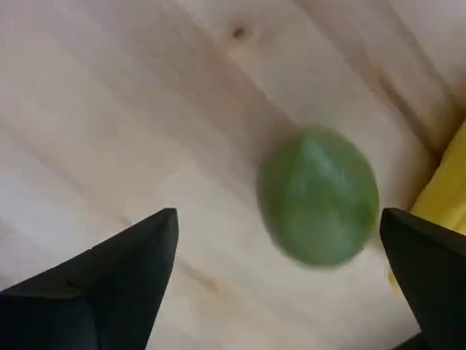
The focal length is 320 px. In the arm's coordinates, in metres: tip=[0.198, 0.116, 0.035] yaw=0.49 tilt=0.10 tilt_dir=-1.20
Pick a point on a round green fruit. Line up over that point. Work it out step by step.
Round green fruit: at (318, 197)
Going straight down, the gripper lands at: (282, 176)
Error right in the picture ≈ 0.016 m
Error up in the picture ≈ -0.006 m
Picture right, in the arm's axes = (cos(yaw), sin(yaw)) = (cos(0.49), sin(0.49)) = (0.882, 0.471)
Picture up, in the arm's axes = (-sin(yaw), cos(yaw)) = (-0.471, 0.882)
Move = error right × picture right + error up × picture up = 0.016 × (0.882, 0.471) + (-0.006) × (-0.471, 0.882) = (0.017, 0.002) m
New position = tip + move = (0.198, 0.116) + (0.017, 0.002) = (0.215, 0.118) m
Length of the move = √(0.017² + 0.002²) = 0.017 m
Already lined up (within 0.02 m)? 0.017 < 0.02, so yes
